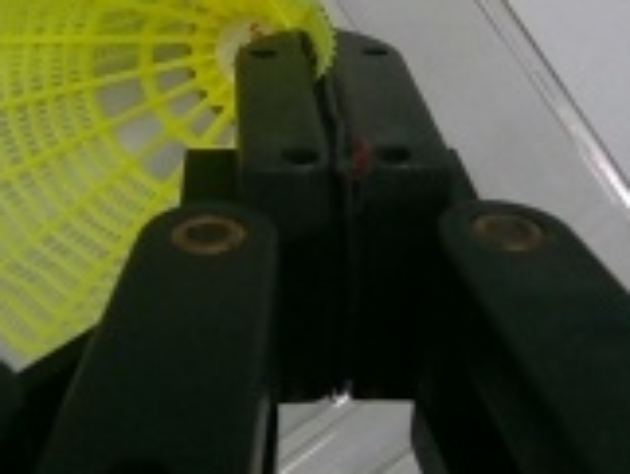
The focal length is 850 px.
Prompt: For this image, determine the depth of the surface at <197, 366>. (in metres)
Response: 0.064 metres

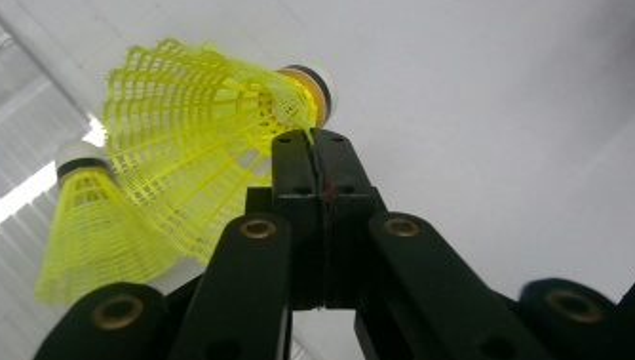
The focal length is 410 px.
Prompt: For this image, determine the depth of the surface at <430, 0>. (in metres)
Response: 0.285 metres

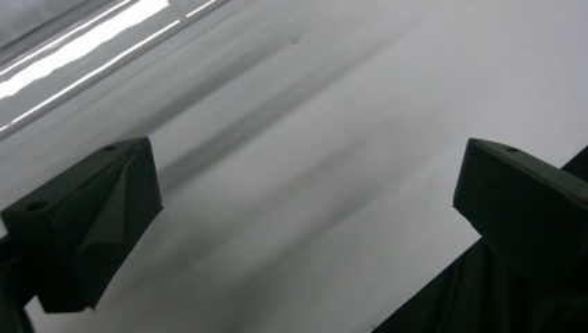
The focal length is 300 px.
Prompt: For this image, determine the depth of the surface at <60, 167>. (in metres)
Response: 0.092 metres

